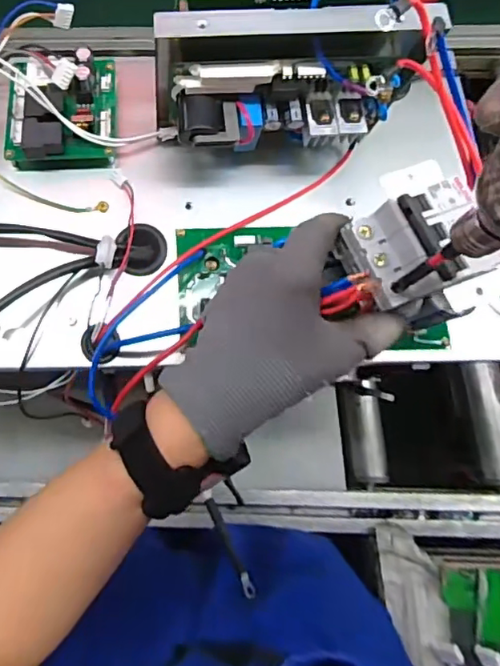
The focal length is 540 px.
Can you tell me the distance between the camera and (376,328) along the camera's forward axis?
1.093 feet

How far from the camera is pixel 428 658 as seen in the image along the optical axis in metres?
0.63

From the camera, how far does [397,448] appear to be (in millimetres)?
1005

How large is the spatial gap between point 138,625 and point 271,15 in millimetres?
427

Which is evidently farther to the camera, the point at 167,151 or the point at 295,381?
the point at 167,151

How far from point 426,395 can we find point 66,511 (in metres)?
0.78

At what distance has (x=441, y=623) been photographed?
2.076 ft

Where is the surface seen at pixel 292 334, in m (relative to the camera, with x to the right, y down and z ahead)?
(0.020, -0.005, 0.311)

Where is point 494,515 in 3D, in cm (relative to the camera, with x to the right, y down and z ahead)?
(25.0, 17.5, 70.8)

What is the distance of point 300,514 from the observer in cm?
67.2

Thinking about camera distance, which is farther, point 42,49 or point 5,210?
point 5,210

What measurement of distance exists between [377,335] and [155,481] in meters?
0.15

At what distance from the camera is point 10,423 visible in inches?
24.61

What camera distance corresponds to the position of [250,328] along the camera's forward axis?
31.1 centimetres

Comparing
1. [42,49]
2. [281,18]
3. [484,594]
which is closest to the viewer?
[281,18]

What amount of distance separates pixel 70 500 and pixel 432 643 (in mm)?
448

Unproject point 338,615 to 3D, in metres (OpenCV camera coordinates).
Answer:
(0.058, 0.206, 0.506)

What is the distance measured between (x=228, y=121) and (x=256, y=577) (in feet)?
1.23

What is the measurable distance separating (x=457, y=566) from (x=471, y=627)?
0.163ft

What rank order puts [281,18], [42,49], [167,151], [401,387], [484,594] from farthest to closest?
[401,387] > [484,594] > [167,151] > [42,49] > [281,18]

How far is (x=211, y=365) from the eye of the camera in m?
0.31

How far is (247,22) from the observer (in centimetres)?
30.1

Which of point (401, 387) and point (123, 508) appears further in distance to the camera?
point (401, 387)
